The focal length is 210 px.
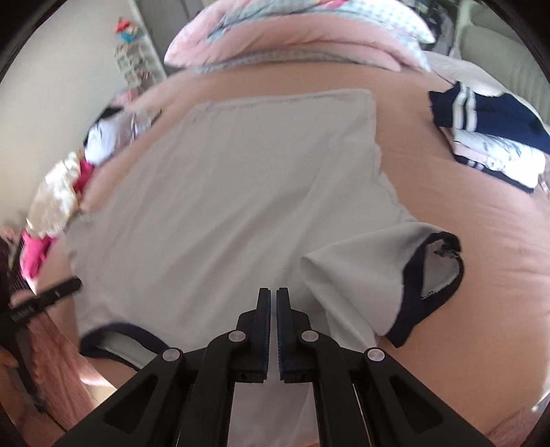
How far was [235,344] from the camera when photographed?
80mm

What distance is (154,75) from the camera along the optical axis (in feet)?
5.445

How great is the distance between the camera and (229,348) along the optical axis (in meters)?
0.077
